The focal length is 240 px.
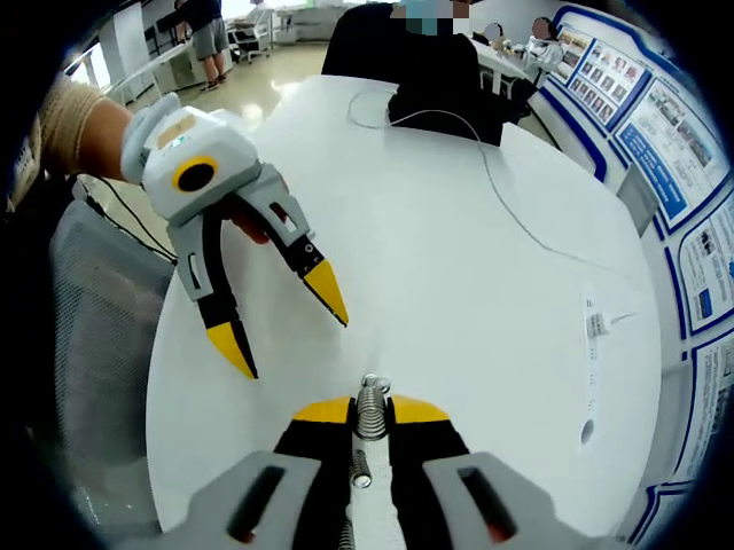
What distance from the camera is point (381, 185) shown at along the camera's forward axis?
0.291 m

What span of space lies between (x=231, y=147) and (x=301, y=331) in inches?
6.49

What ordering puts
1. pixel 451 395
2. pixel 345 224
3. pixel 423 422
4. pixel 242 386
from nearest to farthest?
pixel 423 422, pixel 242 386, pixel 451 395, pixel 345 224

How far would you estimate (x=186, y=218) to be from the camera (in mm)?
127

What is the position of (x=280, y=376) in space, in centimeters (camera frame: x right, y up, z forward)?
(-8.2, -8.4, 19.6)

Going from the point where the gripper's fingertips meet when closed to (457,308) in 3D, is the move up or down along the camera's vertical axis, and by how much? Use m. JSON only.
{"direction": "up", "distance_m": 0.035}

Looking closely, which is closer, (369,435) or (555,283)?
(369,435)

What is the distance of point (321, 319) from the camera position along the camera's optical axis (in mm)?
221

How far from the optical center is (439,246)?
0.268 meters

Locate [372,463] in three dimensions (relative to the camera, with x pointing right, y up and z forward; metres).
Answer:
(0.001, -0.166, 0.177)

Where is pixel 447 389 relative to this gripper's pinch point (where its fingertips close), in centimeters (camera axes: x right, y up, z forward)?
(7.0, -4.2, 8.7)

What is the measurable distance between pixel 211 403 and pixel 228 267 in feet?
0.466

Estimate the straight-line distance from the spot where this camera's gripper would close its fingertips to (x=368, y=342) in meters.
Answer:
0.095

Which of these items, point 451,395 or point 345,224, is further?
point 345,224

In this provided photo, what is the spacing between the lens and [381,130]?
1.114ft

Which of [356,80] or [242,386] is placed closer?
[242,386]

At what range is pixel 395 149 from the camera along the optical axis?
323 millimetres

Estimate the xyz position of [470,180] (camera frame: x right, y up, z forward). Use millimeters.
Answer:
(150, 155, 322)

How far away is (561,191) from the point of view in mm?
372

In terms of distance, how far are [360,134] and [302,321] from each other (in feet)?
0.963

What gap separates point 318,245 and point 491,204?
250 millimetres

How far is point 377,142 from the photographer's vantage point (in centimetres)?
32.4

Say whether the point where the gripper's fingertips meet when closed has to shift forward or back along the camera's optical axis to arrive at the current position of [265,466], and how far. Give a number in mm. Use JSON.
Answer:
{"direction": "back", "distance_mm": 78}

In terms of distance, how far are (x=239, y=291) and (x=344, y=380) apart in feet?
0.443

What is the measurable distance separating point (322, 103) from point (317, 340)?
0.418 metres

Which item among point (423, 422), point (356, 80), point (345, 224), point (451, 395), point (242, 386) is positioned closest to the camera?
point (423, 422)

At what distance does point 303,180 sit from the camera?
278mm
